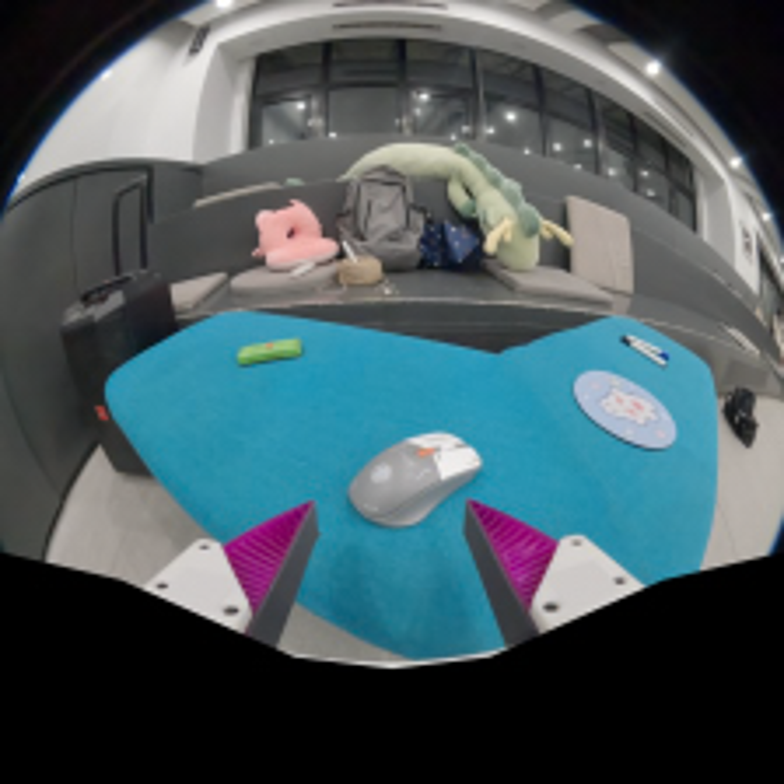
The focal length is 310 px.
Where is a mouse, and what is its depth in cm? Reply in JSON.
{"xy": [397, 488], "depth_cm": 23.4}
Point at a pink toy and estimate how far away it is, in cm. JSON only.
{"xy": [288, 239], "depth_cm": 107.1}
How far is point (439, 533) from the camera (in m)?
0.229
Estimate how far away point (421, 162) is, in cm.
104.5
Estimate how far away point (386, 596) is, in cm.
18.2
